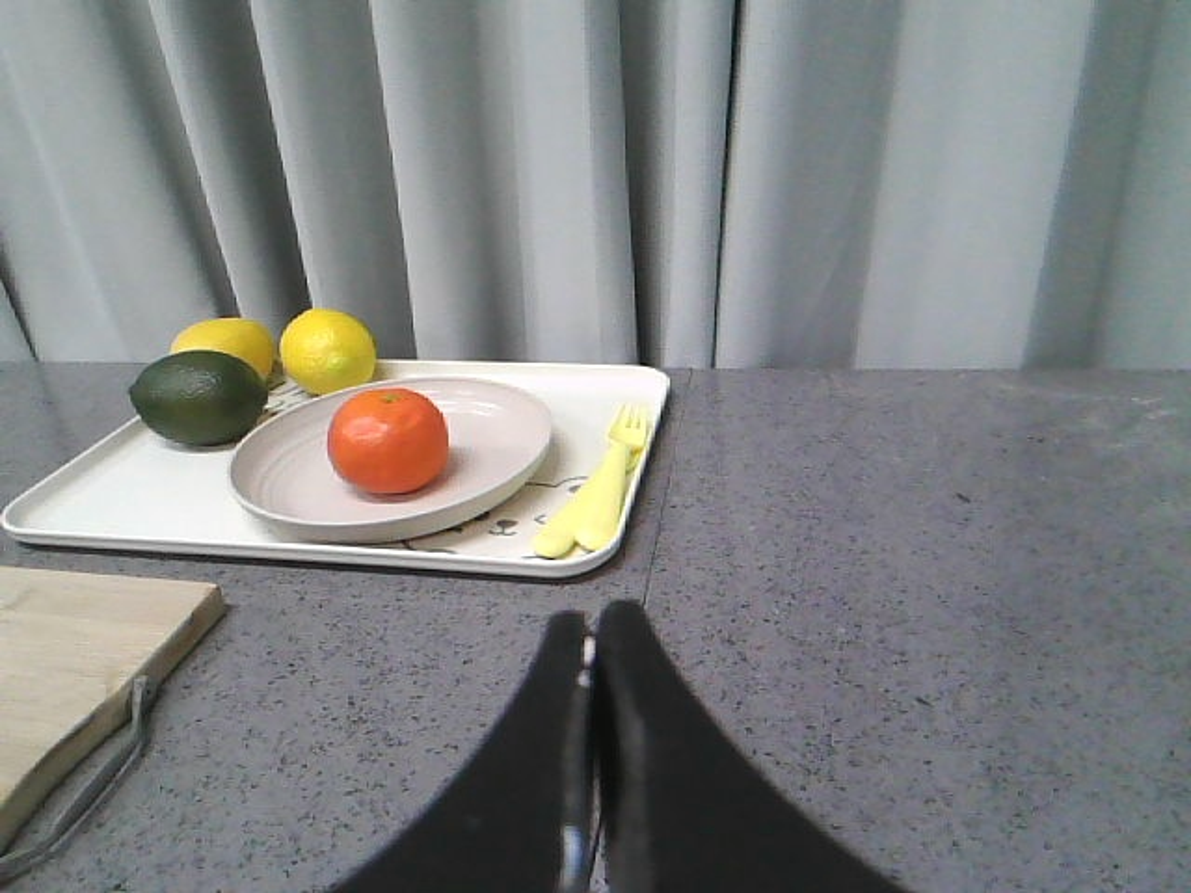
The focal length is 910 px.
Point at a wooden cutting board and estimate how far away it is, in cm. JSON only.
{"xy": [80, 633], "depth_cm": 43.5}
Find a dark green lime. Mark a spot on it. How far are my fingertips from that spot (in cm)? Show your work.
Where the fingertips would meet: pixel (613, 676), depth ≈ 11.7 cm
Dark green lime: pixel (200, 399), depth ≈ 60.7 cm
Ahead = object depth - fingertip depth = 60.7 - 11.7 = 49.0 cm
Right of the fingertips ≈ -26.0 cm
Down from the fingertips ≈ -4.9 cm
Straight-line distance = √(ahead² + right² + down²) = √(49.0² + (-26.0)² + (-4.9)²) = 55.7 cm
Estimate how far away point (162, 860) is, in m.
0.33
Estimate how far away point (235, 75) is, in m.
0.72
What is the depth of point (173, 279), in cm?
77.2
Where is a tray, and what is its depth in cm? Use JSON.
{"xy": [138, 493], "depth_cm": 58.6}
